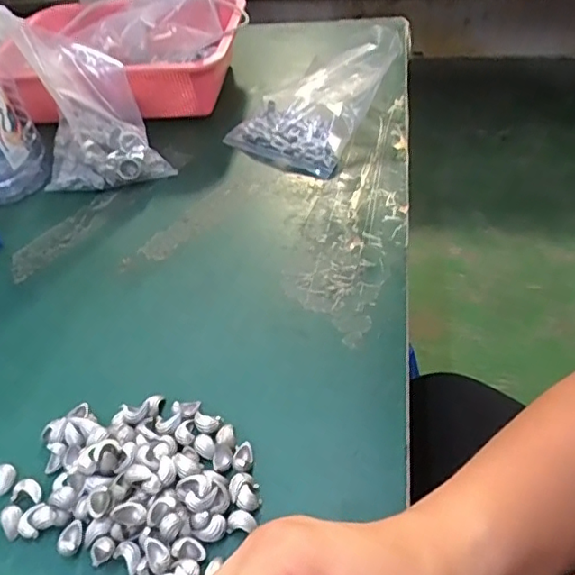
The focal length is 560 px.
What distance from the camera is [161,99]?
2.072ft

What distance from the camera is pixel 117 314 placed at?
0.463 meters

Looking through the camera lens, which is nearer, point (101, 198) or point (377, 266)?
point (377, 266)

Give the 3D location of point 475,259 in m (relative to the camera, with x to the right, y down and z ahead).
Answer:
(0.489, -0.074, 1.445)

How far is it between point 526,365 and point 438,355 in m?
0.197

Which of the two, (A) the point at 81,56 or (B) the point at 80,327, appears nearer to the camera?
(B) the point at 80,327

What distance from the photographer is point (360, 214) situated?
0.521 metres

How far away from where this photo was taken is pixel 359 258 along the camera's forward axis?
18.87 inches

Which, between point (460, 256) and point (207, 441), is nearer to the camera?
point (207, 441)

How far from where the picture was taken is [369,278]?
18.20 inches

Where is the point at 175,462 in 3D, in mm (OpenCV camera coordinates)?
(-70, 109, 345)

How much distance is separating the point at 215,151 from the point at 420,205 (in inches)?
43.69

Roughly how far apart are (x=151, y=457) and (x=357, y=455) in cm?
12.9

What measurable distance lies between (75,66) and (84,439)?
15.55 inches

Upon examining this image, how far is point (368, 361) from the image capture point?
40.6cm

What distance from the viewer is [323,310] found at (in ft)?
1.456

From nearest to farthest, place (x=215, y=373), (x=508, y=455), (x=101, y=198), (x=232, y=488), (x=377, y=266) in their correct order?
(x=508, y=455)
(x=232, y=488)
(x=215, y=373)
(x=377, y=266)
(x=101, y=198)

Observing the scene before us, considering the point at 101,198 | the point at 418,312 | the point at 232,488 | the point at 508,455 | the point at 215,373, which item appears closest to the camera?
the point at 508,455

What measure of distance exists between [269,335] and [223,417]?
8.1 centimetres

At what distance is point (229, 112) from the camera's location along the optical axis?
68.0 centimetres

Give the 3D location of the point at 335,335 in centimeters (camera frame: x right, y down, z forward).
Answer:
(3.7, 3.7, 42.7)

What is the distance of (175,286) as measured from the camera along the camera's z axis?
1.585ft

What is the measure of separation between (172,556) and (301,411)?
0.123 meters
